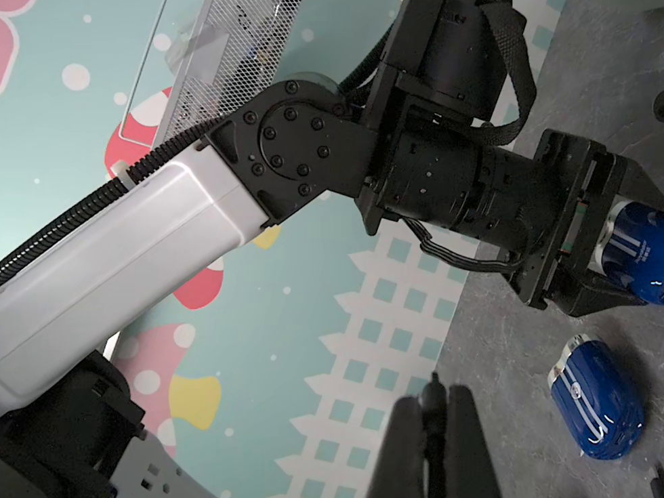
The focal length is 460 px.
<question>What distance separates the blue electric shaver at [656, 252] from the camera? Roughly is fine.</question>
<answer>about 10 in</answer>
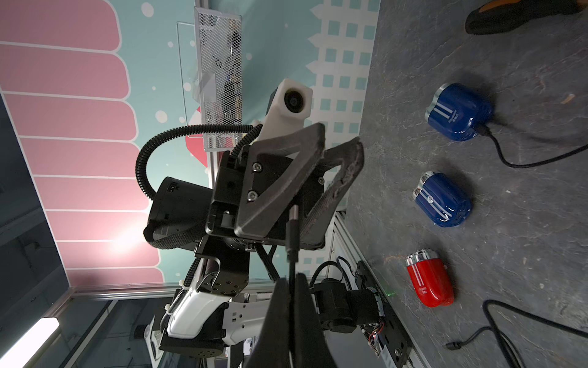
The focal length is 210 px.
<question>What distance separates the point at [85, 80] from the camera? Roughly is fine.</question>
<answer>about 21 in</answer>
